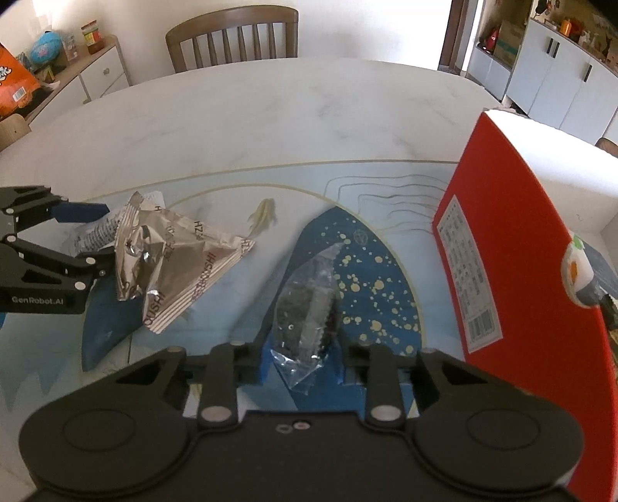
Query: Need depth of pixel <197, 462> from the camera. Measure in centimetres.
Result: about 3.9 cm
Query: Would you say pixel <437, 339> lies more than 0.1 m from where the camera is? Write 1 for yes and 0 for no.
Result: 1
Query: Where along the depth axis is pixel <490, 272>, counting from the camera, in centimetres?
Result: about 14.0 cm
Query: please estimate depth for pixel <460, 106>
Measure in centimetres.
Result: about 34.5 cm
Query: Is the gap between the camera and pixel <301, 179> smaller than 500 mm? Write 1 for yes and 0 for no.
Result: 1
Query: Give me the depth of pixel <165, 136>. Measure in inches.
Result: about 11.4 in
